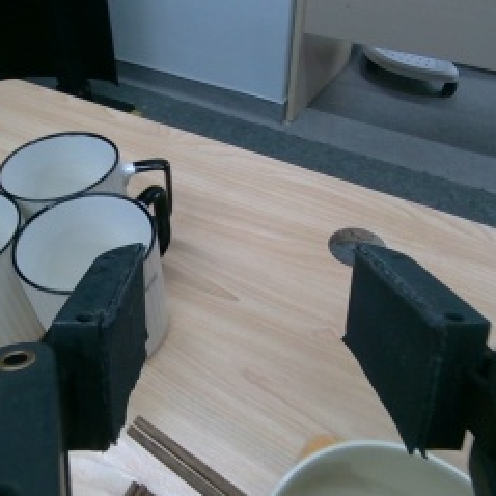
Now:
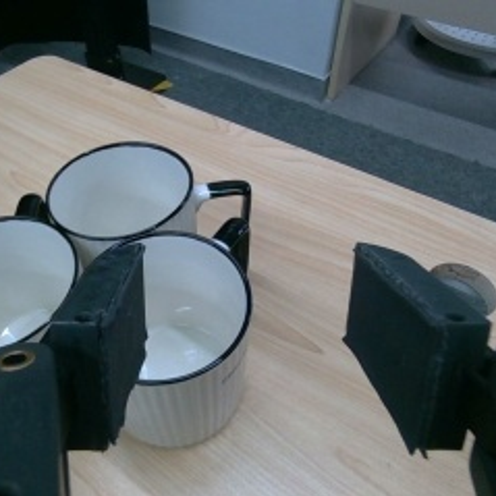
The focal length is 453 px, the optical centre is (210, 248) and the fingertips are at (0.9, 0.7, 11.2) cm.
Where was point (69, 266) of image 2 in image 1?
[13, 221]
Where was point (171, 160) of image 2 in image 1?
[102, 144]
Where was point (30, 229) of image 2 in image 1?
out of view
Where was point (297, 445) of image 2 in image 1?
[211, 368]
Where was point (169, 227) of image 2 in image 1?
[97, 190]
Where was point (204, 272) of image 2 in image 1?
[125, 224]
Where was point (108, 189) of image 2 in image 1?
[51, 169]
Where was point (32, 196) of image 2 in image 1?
out of view
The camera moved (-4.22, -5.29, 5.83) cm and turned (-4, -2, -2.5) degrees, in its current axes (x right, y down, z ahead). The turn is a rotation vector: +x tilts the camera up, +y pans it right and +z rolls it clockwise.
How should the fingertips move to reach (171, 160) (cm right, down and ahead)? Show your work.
Match in image 1: (102, 144)
Lens distortion: small
Corrected for the turn = (102, 144) rotated by (4, 2, 2.5) degrees = (122, 107)
Shift in y = 107 - 160 = -53 px
Pixels from centre = 107 - 248 = -141 px
Depth = (focal length * move down - pixels from centre * move ahead) / shift = (453 * (-5.29) - (-141) * 5.83) / (-53) = (-2396.37 - (-822.03)) / (-53) = -1574.34 / (-53) = 29.7 cm
Right of the camera = (x - centre x) * depth / focal length = (171 - 210) * 29.7 / 453 = -2.6 cm
Down from the camera = (y - centre y) * depth / focal length = (160 - 248) * 29.7 / 453 = -5.8 cm
From the fingertips = (right, down, depth) - fingertips = (-2.6, -5.8, 29.7) - (0.9, 0.7, 11.2) = (-3.5, -6.5, 18.5) cm
Would the fingertips close on that exact spot? no
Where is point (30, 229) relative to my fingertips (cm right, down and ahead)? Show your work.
Match in image 1: out of view, so can't triangulate
Depth: about 25.5 cm
Right of the camera = (x - centre x) * depth / focal length = (30 - 210) * 25.5 / 453 = -10.1 cm
Down from the camera = (y - centre y) * depth / focal length = (229 - 248) * 25.5 / 453 = -1.1 cm
From the fingertips = (right, down, depth) - fingertips = (-10.1, -1.1, 25.5) - (0.9, 0.7, 11.2) = (-11.0, -1.8, 14.3) cm
Would the fingertips close on that exact spot? no
